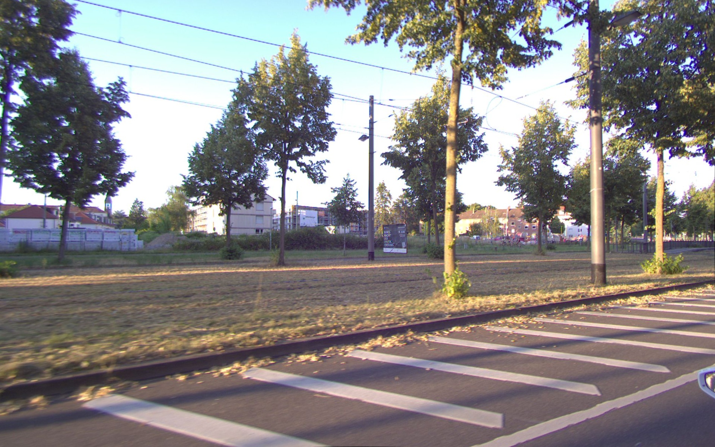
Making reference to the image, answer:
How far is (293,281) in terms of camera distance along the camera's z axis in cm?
977

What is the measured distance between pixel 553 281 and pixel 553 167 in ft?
71.8

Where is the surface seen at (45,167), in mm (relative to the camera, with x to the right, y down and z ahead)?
(-19199, -3470, 22381)

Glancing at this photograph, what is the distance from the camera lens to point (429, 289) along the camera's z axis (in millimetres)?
8305

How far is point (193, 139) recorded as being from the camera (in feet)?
90.1

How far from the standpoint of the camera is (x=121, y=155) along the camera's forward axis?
24772 mm

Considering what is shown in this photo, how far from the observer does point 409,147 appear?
71.3 ft

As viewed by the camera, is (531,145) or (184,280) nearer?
(184,280)

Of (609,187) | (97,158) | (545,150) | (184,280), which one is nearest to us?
(184,280)

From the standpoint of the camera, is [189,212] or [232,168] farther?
[189,212]

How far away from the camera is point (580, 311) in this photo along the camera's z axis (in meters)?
6.88

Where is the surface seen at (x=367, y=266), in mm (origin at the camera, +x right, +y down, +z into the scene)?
(296, 1534, 14351)

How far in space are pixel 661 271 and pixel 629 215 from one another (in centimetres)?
5779

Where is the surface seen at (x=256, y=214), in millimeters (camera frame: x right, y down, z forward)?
(-22305, -2408, 78712)

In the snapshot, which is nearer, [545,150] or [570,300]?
[570,300]

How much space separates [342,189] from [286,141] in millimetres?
13356

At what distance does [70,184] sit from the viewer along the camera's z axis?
73.8 ft

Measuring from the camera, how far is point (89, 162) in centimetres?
2340

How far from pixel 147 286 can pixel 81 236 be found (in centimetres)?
3049

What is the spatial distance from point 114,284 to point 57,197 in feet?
69.4

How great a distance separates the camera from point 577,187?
2799 cm

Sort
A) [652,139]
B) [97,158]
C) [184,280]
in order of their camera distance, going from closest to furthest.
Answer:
[184,280] → [652,139] → [97,158]

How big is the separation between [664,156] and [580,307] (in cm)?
765
